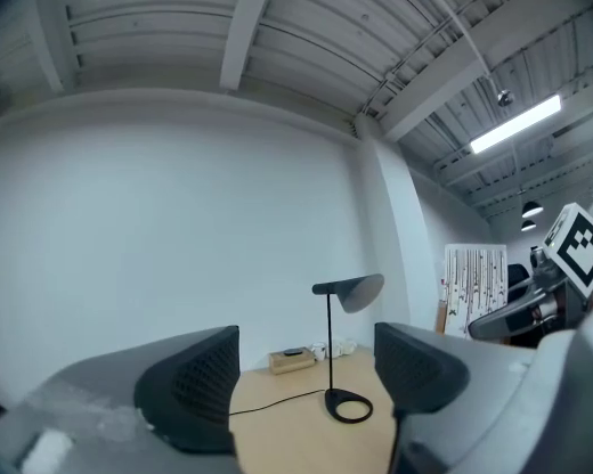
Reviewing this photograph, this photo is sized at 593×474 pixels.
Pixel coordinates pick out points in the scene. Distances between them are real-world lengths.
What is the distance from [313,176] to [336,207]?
316mm

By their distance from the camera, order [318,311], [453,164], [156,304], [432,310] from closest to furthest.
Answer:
[156,304], [318,311], [432,310], [453,164]

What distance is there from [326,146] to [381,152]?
1.746ft

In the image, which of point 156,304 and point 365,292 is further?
point 156,304

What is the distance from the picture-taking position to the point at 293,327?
0.94 m

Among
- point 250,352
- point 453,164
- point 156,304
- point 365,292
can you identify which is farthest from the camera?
point 453,164

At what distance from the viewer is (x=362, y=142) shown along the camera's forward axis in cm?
157.5

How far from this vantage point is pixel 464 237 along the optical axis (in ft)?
8.06

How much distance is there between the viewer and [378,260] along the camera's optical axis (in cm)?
132.5

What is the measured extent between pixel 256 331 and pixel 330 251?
695 millimetres

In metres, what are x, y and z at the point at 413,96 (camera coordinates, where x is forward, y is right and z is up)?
(1.163, 1.087, 1.346)

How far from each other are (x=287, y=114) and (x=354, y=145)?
2.476ft

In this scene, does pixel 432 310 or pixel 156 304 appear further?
pixel 432 310

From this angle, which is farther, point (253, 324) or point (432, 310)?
point (432, 310)

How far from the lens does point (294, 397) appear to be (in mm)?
525

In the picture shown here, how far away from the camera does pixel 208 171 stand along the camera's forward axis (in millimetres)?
992

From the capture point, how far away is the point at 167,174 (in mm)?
883

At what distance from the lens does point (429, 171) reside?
2.25 m

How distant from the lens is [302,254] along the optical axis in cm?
109.1

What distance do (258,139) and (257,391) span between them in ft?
5.05

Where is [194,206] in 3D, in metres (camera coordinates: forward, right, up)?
(0.907, -0.586, 0.174)

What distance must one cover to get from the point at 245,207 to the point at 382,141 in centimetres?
152.8

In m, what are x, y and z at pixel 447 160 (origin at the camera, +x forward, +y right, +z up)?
(2.142, 2.480, 1.296)
